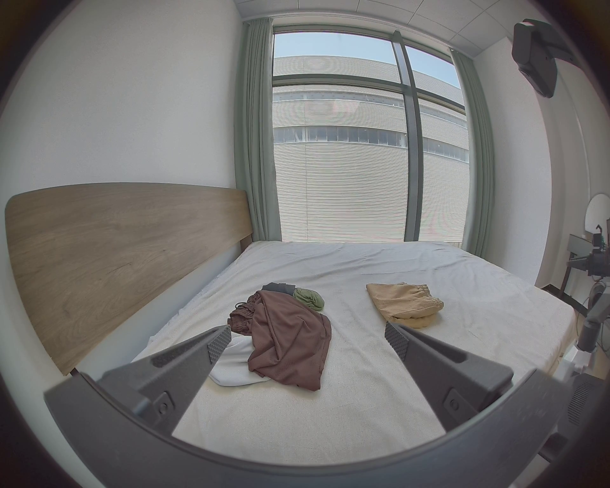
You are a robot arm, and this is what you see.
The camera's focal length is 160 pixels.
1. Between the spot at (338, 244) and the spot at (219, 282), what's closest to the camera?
The spot at (219, 282) is closest.
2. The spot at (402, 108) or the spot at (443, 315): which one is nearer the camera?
That would be the spot at (443, 315).
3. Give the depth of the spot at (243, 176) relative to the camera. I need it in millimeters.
Roughly 1330 mm from the viewpoint.
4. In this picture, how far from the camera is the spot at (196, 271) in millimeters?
Somewhere near 729 mm.
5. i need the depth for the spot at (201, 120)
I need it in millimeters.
The depth is 752 mm.
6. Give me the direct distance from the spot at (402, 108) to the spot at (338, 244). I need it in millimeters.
I'd say 1621 mm.
